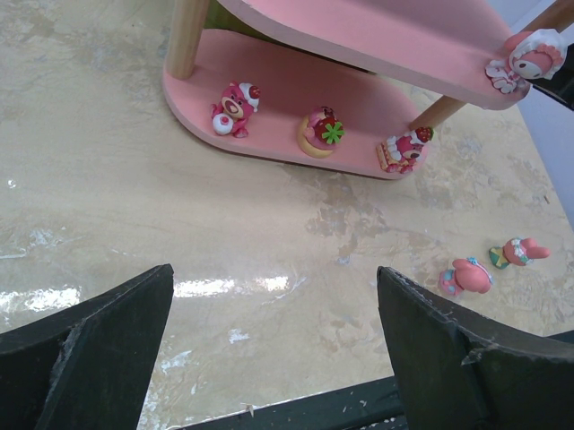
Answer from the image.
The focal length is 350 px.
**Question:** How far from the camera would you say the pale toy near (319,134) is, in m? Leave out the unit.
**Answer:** 0.402

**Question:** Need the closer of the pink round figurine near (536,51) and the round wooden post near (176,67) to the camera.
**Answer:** pink round figurine

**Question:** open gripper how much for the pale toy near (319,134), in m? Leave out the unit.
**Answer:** 0.054

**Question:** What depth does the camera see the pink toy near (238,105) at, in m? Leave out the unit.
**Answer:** 0.362

